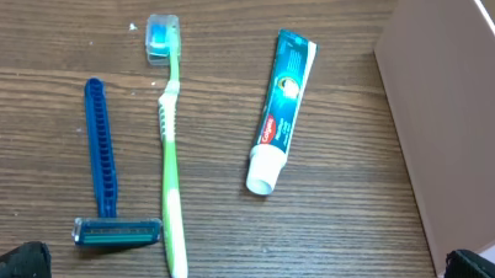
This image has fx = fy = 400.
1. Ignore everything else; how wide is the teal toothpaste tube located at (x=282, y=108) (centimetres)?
About 2.1 centimetres across.
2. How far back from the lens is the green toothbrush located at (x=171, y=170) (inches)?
About 9.0 inches.
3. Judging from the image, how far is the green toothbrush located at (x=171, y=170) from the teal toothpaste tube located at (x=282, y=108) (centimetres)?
Close to 7.7 centimetres.
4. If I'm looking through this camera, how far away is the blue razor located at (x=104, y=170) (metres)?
Depth: 0.218 metres.
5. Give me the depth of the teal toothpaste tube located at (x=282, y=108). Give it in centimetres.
About 25.0 centimetres.
